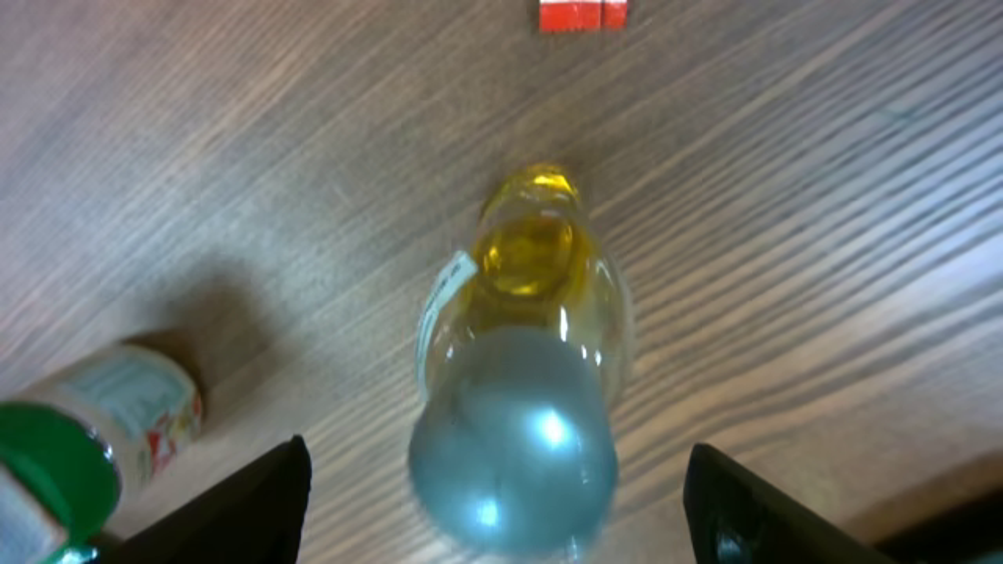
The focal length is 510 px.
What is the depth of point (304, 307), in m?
0.245
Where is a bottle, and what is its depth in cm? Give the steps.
Position in the image: (102, 422)
Opposite edges: (48, 379), (115, 506)
Size in pixels = √((115 - 48)² + (506 - 379)²) = 144 px
Actual size ≈ 6.1 cm
Distance = focal length · actual size / size in pixels = 510 · 6.1 / 144 = 21.6 cm
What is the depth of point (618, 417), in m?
0.249
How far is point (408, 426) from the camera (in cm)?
26.1
